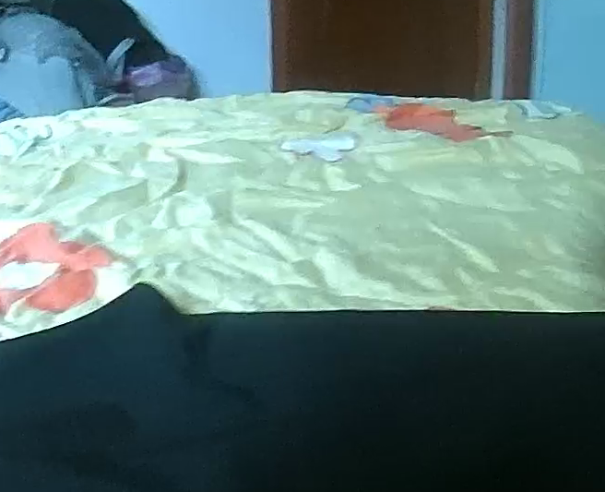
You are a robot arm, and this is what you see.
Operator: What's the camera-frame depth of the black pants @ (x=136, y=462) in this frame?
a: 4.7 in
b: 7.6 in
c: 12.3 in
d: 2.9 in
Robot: b
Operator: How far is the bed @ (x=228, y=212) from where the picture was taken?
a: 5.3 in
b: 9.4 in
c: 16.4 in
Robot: c
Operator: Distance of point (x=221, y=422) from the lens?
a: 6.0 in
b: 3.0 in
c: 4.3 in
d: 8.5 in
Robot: d
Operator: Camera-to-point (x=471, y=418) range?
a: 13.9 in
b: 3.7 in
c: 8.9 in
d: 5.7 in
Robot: c
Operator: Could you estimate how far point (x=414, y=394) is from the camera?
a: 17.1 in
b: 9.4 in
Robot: b
